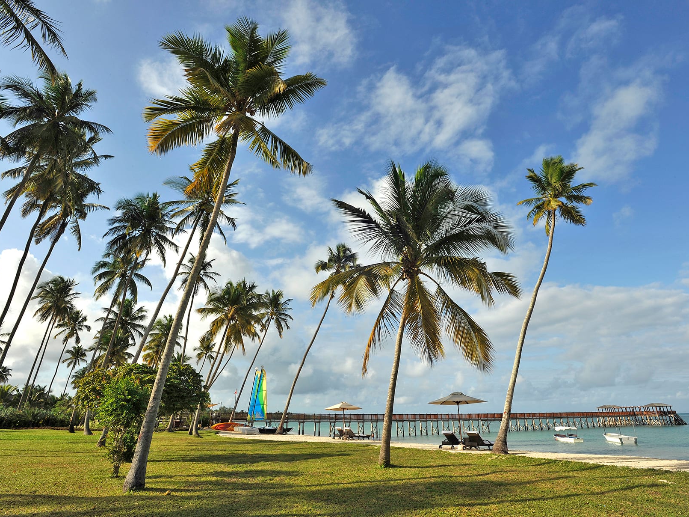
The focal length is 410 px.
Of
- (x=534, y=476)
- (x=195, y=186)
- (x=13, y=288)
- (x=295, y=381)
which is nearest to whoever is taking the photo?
(x=534, y=476)

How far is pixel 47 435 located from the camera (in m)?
22.5

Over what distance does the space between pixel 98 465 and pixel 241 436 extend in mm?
16716

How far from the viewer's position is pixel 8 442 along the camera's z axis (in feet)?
58.2

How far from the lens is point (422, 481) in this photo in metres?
9.34

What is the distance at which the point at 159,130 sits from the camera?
1058 cm

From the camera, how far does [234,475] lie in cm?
1032

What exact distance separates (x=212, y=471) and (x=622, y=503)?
923cm

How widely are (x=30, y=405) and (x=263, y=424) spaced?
27.9 meters

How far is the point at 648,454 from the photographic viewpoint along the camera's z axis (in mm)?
22473

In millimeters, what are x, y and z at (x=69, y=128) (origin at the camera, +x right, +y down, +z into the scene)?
(-11430, -5428, 17446)

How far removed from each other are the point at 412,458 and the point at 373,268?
6.35m

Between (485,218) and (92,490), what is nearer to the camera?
(92,490)

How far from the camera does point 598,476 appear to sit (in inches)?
374

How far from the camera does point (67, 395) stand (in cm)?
4953

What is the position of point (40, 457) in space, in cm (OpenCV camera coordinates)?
(-942, 619, 1304)

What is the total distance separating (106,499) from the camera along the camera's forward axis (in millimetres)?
7482

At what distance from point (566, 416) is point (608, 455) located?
55.9 meters

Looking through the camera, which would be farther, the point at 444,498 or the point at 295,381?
the point at 295,381

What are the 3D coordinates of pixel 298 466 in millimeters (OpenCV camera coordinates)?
(-1323, 6018, 11950)

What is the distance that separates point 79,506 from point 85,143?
1658 cm

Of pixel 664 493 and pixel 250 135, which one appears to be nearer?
pixel 664 493

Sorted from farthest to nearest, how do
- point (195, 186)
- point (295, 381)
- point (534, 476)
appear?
point (295, 381)
point (195, 186)
point (534, 476)
